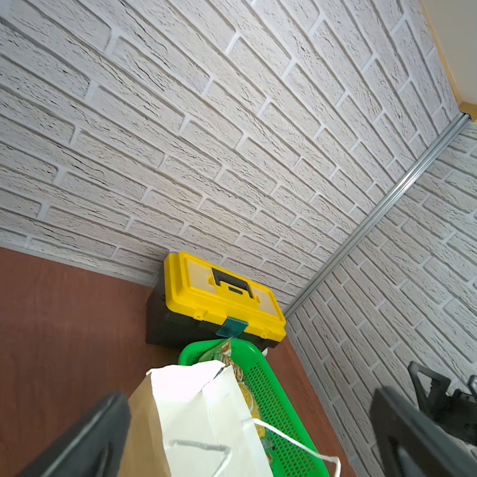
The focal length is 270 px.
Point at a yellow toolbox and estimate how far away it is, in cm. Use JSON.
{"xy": [204, 303], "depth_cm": 61.2}
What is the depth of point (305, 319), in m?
1.06
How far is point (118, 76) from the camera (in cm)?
53.5
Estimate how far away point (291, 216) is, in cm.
88.5
